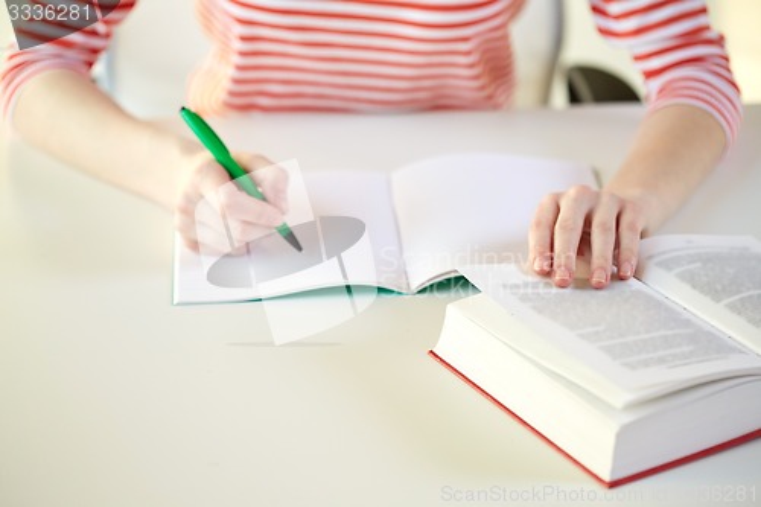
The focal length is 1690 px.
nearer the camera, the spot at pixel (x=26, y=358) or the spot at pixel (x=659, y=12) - the spot at pixel (x=26, y=358)
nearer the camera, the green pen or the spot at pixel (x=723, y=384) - the spot at pixel (x=723, y=384)
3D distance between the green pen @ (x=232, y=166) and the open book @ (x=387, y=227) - 4.6 in
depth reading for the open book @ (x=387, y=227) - 46.7 in
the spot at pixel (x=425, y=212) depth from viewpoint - 47.3 in
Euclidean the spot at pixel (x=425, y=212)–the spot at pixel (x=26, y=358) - 12.1 in
